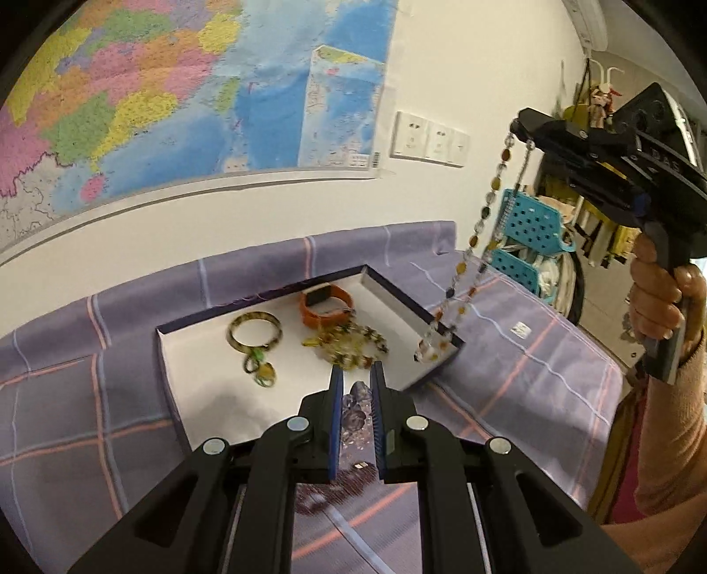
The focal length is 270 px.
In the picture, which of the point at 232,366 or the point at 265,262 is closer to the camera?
the point at 232,366

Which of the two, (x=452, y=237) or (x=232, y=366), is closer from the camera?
(x=232, y=366)

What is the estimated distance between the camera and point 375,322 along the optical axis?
347mm

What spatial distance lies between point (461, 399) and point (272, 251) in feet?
1.053

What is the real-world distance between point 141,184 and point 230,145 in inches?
4.75

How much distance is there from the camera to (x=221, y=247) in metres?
0.340

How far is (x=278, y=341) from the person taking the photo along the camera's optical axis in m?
0.291

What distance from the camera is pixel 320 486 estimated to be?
0.592ft

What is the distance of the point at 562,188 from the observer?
33.69 inches

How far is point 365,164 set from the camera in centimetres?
40.9

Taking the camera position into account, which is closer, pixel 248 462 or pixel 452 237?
pixel 248 462

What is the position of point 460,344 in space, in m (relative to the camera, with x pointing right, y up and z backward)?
(0.122, -0.045, -0.292)

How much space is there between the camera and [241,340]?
0.283m

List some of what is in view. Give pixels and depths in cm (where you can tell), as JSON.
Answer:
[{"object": "long beaded necklace", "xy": [474, 240]}, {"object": "orange band", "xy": [325, 304]}, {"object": "bed", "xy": [530, 353], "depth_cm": 34.1}, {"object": "mottled bangle", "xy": [254, 331]}, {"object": "shallow white box", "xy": [389, 289], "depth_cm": 37.5}]

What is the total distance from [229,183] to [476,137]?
1.913ft

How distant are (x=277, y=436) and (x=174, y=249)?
33.5 centimetres

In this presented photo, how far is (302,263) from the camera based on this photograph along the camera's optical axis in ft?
1.364

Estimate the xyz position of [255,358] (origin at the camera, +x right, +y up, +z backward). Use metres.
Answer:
(-0.101, -0.055, -0.261)
